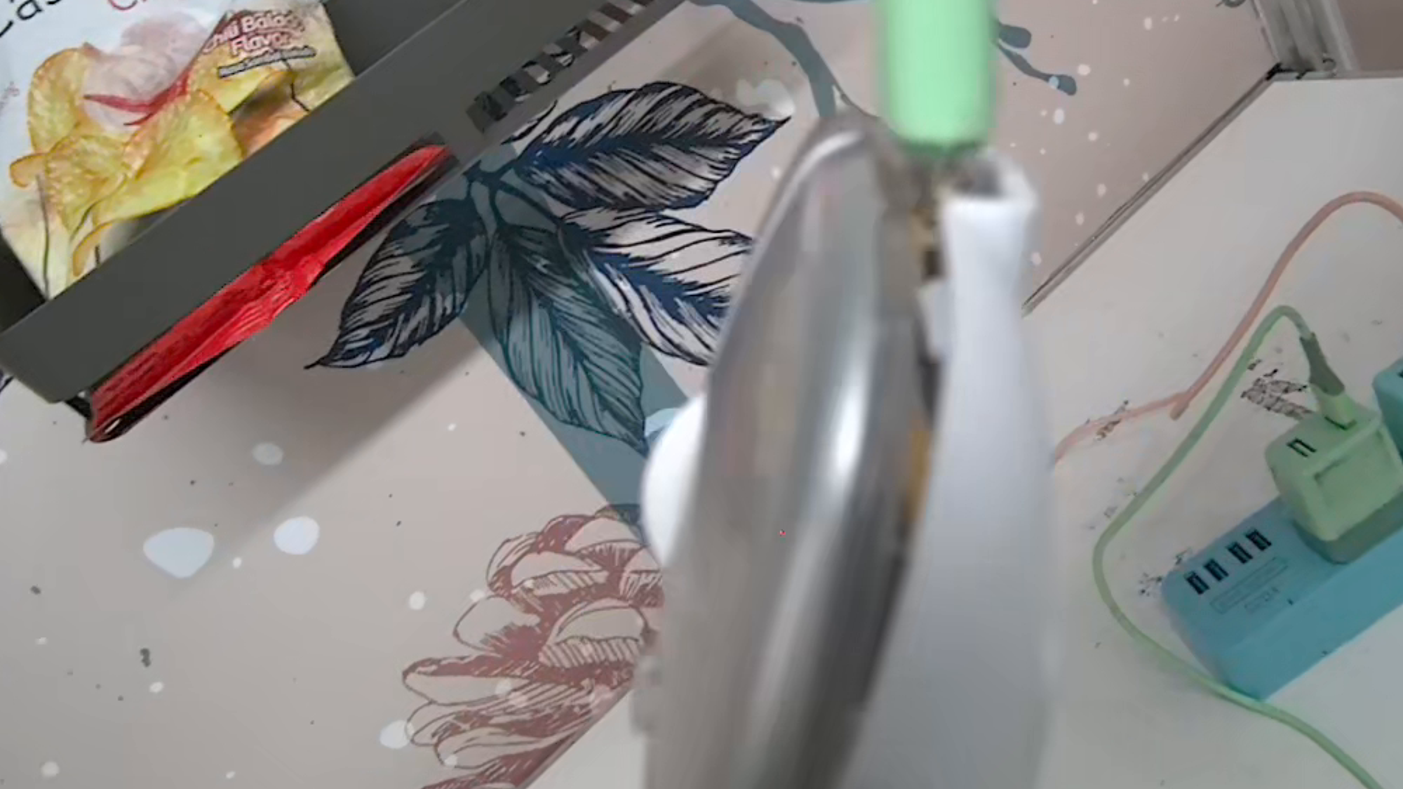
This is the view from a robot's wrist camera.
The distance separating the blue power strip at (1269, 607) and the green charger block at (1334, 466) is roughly 6.1 cm.
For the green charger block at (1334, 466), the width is 4.5 cm.
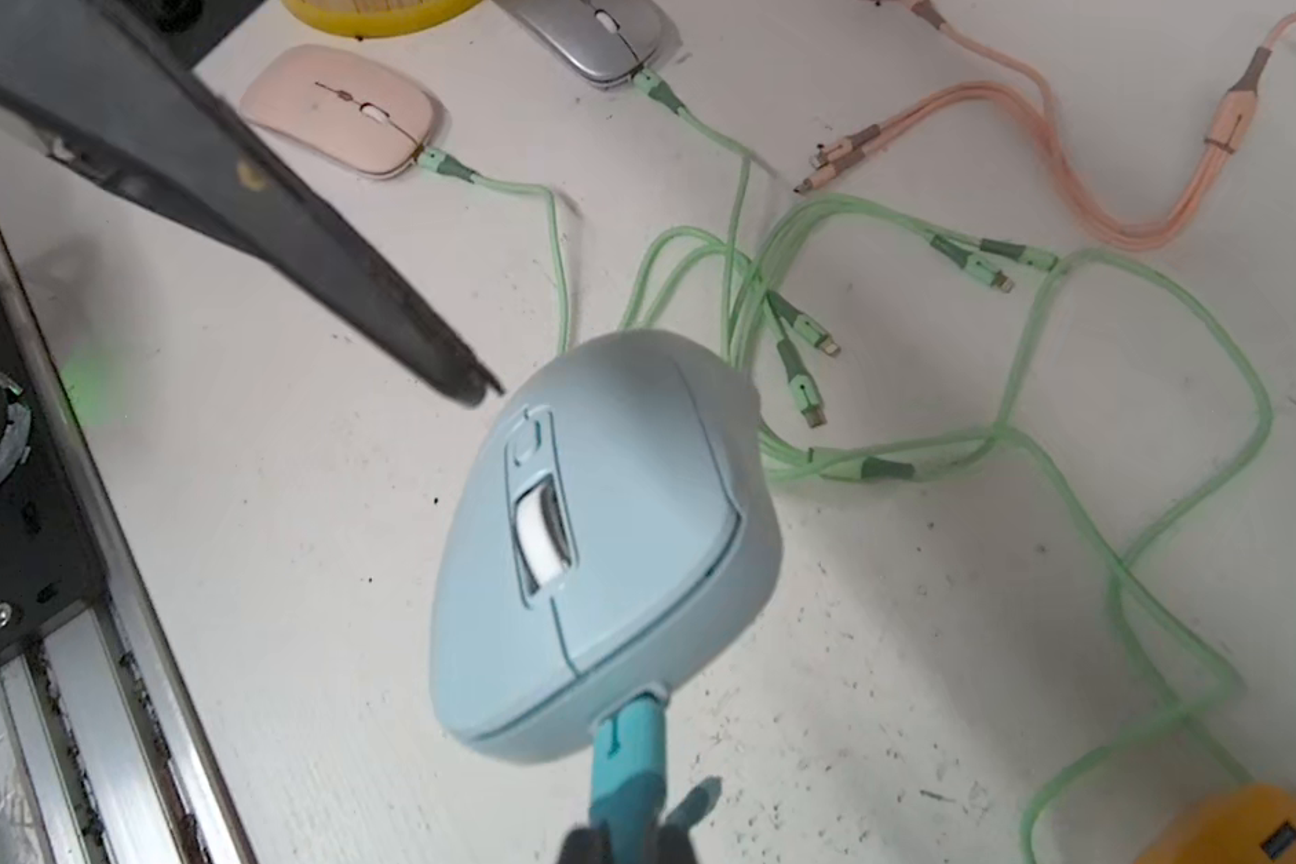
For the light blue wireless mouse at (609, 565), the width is 4.9 cm.
